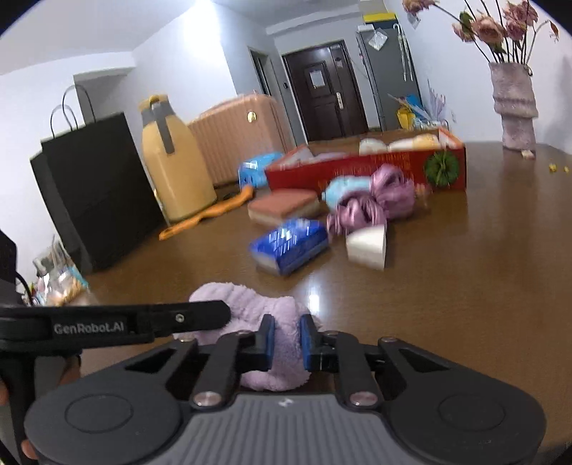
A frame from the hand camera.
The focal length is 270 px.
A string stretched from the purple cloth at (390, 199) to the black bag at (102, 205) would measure 567 millimeters.
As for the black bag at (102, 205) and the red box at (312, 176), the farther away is the black bag.
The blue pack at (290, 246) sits 268 millimeters from the camera.
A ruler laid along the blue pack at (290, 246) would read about 82 millimeters.
